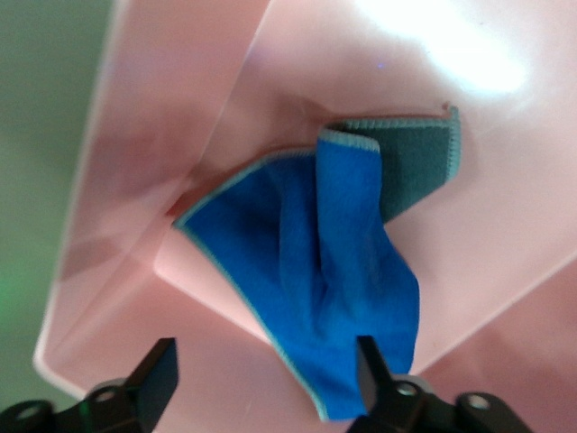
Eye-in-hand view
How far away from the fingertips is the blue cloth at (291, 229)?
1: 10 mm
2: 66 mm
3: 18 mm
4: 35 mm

2: 66 mm

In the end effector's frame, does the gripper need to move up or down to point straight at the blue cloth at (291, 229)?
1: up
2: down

1: up

